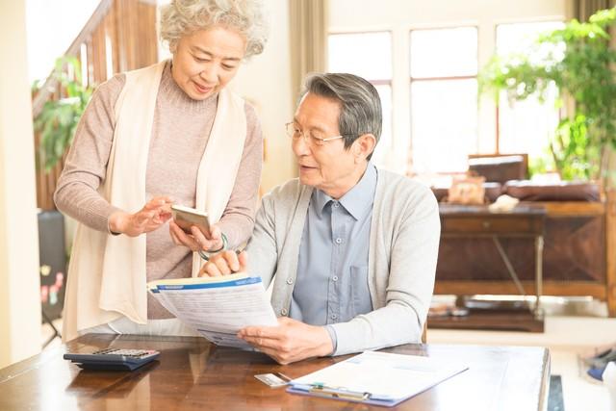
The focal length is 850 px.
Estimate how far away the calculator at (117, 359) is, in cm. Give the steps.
Edges: (63, 358), (155, 360)
True size across the view ~ 18.9 cm
Apparent size = sqrt((155 - 63)**2 + (360 - 358)**2) = 92 px
Distance from the camera = focal length * true size / apparent size = 850 * 18.9 / 92 = 174.6 cm
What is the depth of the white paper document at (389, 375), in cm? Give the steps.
Edges: (288, 389), (468, 367)
True size across the view ~ 34.2 cm
Apparent size = sqrt((468 - 288)**2 + (389 - 367)**2) = 181 px
Distance from the camera = focal length * true size / apparent size = 850 * 34.2 / 181 = 160.6 cm
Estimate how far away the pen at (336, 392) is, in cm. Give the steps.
Edges: (308, 387), (369, 398)
True size across the view ~ 10.9 cm
Apparent size = sqrt((369 - 308)**2 + (398 - 387)**2) = 62 px
Distance from the camera = focal length * true size / apparent size = 850 * 10.9 / 62 = 149.4 cm
